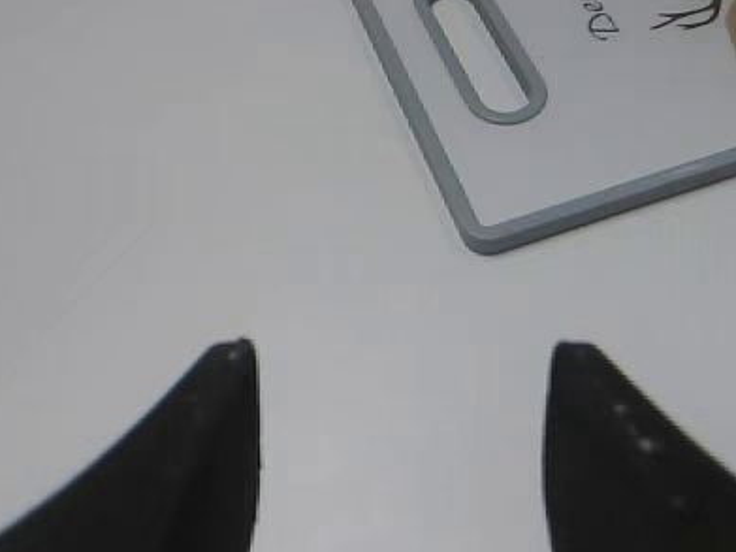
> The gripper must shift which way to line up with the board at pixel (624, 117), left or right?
right
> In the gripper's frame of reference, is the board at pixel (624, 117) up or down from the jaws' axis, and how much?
down 5.6 cm
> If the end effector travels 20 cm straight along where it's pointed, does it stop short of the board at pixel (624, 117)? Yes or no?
yes
